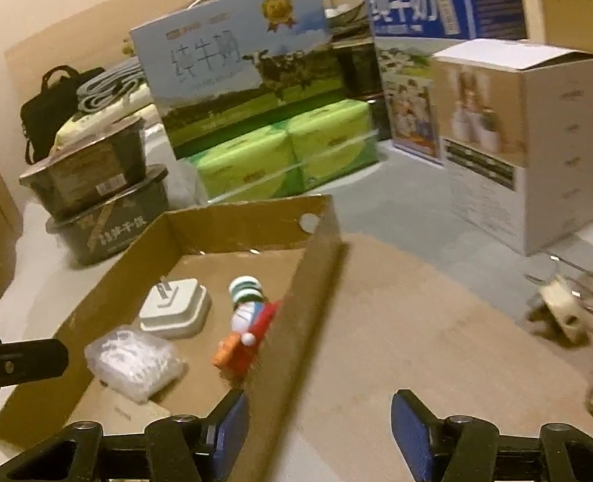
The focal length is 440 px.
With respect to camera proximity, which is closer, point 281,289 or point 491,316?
point 491,316

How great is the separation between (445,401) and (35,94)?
1.666 metres

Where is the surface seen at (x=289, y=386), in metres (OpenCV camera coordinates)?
(-0.006, 0.107, 0.319)

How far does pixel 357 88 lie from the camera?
0.695 m

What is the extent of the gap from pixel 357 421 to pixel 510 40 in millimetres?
397

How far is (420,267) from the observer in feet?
1.369

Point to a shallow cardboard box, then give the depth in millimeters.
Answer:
(309, 297), 373 millimeters

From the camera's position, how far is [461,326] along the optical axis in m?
0.338

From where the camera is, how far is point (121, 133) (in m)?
0.582

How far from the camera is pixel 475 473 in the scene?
0.066 m

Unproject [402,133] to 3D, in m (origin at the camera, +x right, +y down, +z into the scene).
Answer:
(0.159, -0.167, 0.660)

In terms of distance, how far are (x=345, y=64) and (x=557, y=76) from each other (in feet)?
1.359

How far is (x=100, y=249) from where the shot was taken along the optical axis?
24.47 inches

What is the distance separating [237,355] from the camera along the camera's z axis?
0.329 meters

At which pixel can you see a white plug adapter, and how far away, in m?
(174,304), 0.417 m

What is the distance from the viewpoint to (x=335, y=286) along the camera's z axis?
0.426 m

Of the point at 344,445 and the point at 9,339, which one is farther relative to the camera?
the point at 9,339

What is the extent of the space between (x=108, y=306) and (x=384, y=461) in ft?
1.020

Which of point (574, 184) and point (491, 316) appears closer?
point (491, 316)
